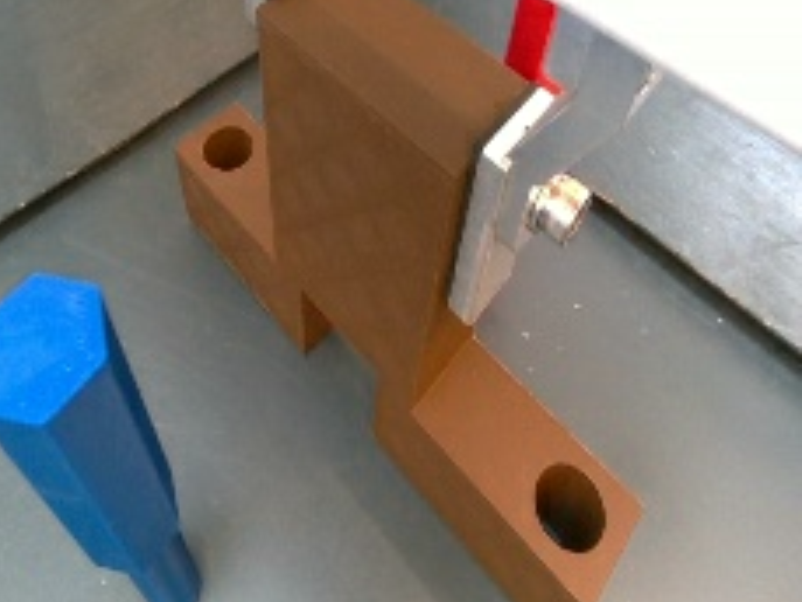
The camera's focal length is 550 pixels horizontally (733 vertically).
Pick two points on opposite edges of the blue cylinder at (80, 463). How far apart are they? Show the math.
Physical size ~ 5.5 cm
Edges: (13, 291), (122, 571)
Apparent size = sqrt((122 - 13)**2 + (571 - 291)**2) = 300 px
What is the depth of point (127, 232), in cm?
23.2
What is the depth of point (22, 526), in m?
0.173
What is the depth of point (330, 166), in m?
0.144
